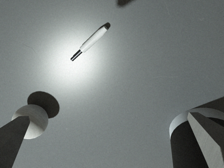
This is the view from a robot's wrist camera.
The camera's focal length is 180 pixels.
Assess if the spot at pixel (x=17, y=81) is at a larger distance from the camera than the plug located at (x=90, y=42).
Yes.
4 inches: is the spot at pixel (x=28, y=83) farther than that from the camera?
Yes.
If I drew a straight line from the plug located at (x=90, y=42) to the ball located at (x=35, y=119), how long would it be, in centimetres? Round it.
Best guess: 11 centimetres.
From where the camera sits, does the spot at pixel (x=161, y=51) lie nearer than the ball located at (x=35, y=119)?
Yes.
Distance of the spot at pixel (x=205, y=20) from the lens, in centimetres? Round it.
That's 15 centimetres.
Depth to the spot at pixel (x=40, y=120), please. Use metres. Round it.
0.22 metres, roughly.
